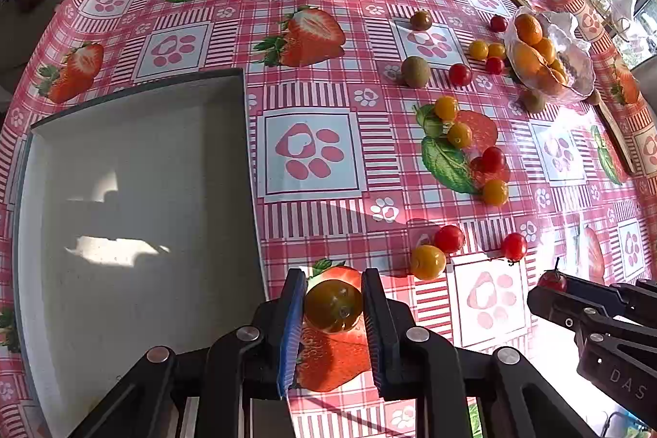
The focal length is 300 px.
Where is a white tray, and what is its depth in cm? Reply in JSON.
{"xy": [136, 244], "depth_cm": 17.5}
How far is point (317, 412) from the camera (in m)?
0.163
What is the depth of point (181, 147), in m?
0.200
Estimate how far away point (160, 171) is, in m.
0.193
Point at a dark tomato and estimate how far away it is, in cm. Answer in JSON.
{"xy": [450, 238], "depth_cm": 19.0}
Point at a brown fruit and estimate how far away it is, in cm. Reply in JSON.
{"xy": [415, 70], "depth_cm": 22.3}
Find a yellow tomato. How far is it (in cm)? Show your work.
Pixel: (428, 262)
Endpoints: (428, 244), (428, 280)
Apparent size = 280 - 244 = 36 px
Actual size ≈ 2.3 cm
Depth = focal length × actual size / apparent size = 300 × 2.3 / 36 = 19.2 cm
